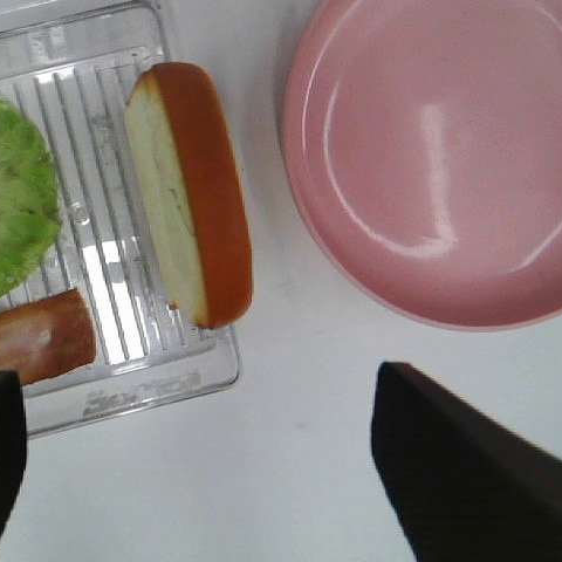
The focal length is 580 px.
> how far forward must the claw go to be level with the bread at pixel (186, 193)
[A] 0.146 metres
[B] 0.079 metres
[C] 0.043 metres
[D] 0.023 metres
[B]
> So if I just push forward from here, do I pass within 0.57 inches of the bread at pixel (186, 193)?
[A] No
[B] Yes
[A]
